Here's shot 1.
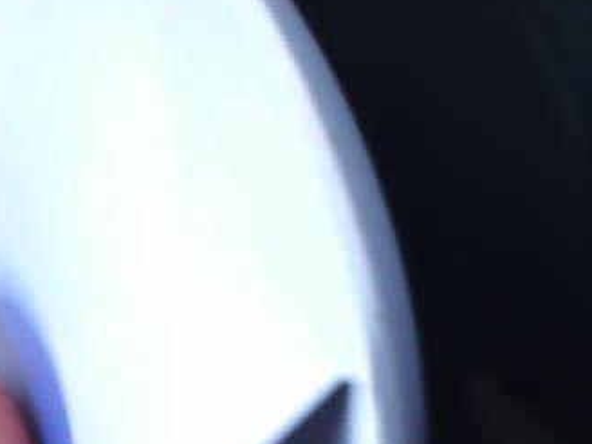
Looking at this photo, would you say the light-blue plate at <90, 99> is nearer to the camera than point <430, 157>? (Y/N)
N
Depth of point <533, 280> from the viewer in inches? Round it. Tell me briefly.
4 inches or so.
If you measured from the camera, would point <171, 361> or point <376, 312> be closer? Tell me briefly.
Pretty sure it's point <376, 312>.
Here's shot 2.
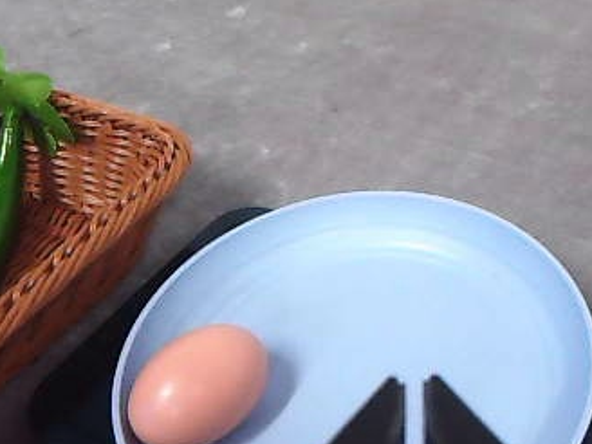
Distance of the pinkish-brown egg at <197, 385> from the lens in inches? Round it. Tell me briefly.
13 inches from the camera.
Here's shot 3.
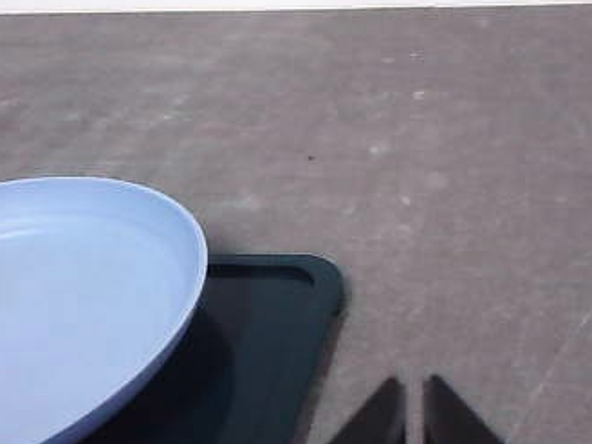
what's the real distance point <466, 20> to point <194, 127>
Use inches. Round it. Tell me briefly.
The distance is about 10 inches.
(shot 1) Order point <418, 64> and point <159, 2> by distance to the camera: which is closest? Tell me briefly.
That's point <418, 64>.
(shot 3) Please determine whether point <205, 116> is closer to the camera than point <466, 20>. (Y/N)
Y
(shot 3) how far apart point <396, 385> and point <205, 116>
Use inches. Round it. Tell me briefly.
About 18 inches, straight-line.
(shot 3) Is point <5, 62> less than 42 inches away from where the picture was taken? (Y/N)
Y
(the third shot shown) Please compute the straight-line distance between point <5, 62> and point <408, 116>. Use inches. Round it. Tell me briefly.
About 14 inches apart.
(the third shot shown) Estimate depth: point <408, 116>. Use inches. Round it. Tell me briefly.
Roughly 20 inches.
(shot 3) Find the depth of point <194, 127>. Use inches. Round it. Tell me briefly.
Maybe 21 inches.
